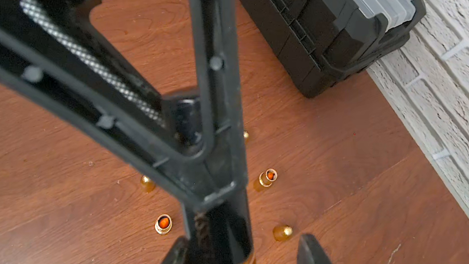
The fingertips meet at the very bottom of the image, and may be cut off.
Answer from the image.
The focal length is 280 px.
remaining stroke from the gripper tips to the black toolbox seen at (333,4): 34.8 cm
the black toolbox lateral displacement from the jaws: Right by 11.7 cm
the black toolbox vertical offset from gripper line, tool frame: Up by 1.5 cm
